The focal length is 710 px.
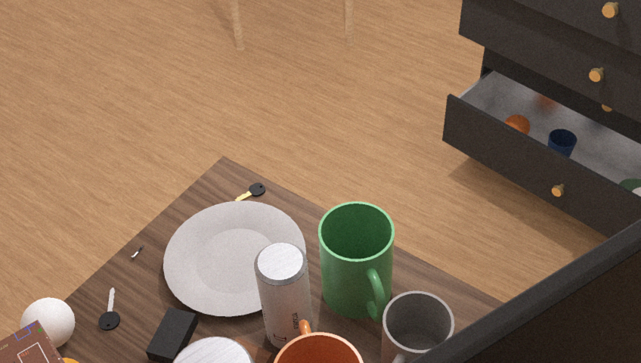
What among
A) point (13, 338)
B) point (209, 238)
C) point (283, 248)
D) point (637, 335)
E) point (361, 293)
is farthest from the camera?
point (209, 238)

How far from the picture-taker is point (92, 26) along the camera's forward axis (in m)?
2.592

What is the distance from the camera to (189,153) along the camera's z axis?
2126 millimetres

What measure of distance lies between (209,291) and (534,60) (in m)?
0.983

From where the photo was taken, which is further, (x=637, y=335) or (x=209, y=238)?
(x=209, y=238)

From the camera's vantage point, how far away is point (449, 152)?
81.95 inches

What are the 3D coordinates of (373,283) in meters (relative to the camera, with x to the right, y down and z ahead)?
(0.055, 0.105, 0.725)

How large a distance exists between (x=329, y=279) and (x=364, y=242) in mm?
77

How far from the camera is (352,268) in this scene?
734 millimetres

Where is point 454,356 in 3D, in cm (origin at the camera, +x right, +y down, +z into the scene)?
(4.9, 6.4, 25.9)

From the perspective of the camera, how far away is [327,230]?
785 mm

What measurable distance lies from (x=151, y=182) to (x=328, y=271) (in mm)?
1384

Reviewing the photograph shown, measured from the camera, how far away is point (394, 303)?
2.381 feet

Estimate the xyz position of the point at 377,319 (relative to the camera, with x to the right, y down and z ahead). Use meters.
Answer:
(0.061, 0.146, 0.751)

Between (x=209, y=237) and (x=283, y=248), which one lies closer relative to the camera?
(x=283, y=248)

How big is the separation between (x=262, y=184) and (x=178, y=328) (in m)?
0.244

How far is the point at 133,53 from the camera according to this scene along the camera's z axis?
8.114ft

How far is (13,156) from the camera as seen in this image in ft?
7.046

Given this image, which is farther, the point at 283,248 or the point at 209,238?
the point at 209,238

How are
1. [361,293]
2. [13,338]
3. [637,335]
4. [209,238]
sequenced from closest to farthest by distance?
[637,335], [13,338], [361,293], [209,238]

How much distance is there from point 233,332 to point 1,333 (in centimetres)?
117.2

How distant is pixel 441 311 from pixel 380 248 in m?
0.119

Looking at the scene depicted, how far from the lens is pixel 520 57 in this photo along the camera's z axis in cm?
153.9
